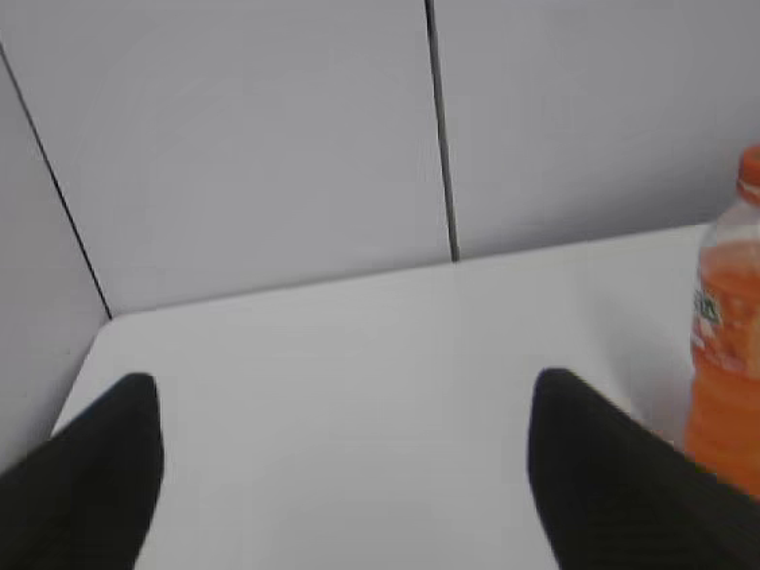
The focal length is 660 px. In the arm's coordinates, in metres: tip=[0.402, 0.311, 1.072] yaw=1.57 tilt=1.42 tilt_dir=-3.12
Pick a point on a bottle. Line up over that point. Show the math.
Bottle: pixel (722, 434)
Spot straight below the gripper: below the image
Error right in the image ~ 0.201 m
Error up in the image ~ 0.204 m
Image right, in the arm's axes = (cos(yaw), sin(yaw)) = (cos(1.57), sin(1.57)) = (0.001, 1.000)
Image up, in the arm's axes = (-sin(yaw), cos(yaw)) = (-1.000, 0.001)
Move = error right * image right + error up * image up = 0.201 * (0.001, 1.000) + 0.204 * (-1.000, 0.001) = (-0.204, 0.201) m
Goal = tip + move = (0.402, 0.311) + (-0.204, 0.201) = (0.198, 0.512) m
Length of the move = sqrt((-0.204)**2 + 0.201**2) = 0.286 m
Lined up before moving (within 0.02 m)? 0.286 >= 0.02, so no
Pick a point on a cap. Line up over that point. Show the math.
Cap: pixel (749, 165)
Spot straight below the gripper: below the image
Error right in the image ~ 0.206 m
Error up in the image ~ 0.234 m
Image right, in the arm's axes = (cos(yaw), sin(yaw)) = (cos(1.57), sin(1.57)) = (0.001, 1.000)
Image up, in the arm's axes = (-sin(yaw), cos(yaw)) = (-1.000, 0.001)
Move = error right * image right + error up * image up = 0.206 * (0.001, 1.000) + 0.234 * (-1.000, 0.001) = (-0.234, 0.206) m
Goal = tip + move = (0.402, 0.311) + (-0.234, 0.206) = (0.168, 0.517) m
Length of the move = sqrt((-0.234)**2 + 0.206**2) = 0.312 m
Lined up before moving (within 0.02 m)? 0.312 >= 0.02, so no
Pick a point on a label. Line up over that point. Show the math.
Label: pixel (725, 328)
Spot straight below the gripper: below the image
Error right in the image ~ 0.195 m
Error up in the image ~ 0.210 m
Image right, in the arm's axes = (cos(yaw), sin(yaw)) = (cos(1.57), sin(1.57)) = (0.001, 1.000)
Image up, in the arm's axes = (-sin(yaw), cos(yaw)) = (-1.000, 0.001)
Move = error right * image right + error up * image up = 0.195 * (0.001, 1.000) + 0.210 * (-1.000, 0.001) = (-0.210, 0.195) m
Goal = tip + move = (0.402, 0.311) + (-0.210, 0.195) = (0.192, 0.506) m
Length of the move = sqrt((-0.210)**2 + 0.195**2) = 0.287 m
Lined up before moving (within 0.02 m)? 0.287 >= 0.02, so no
